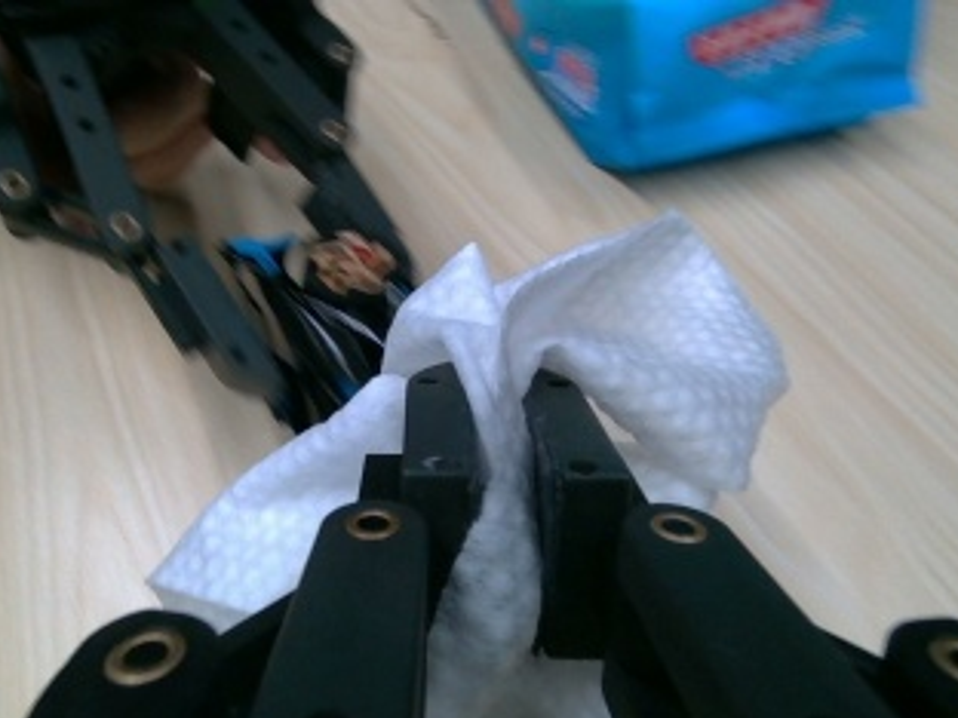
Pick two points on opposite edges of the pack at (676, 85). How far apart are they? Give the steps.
Actual size: about 13.4 cm
Opposite edges: (538, 85), (913, 85)
Apparent size = 913 - 538 = 375 px
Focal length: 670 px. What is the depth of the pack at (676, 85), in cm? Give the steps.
Depth = focal length * actual size / apparent size = 670 * 13.4 / 375 = 23.9 cm
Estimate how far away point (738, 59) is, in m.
0.223
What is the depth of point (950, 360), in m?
0.203
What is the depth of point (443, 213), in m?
0.248
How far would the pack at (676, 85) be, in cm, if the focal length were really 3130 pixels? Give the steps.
Depth = focal length * actual size / apparent size = 3130 * 13.4 / 375 = 111.8 cm
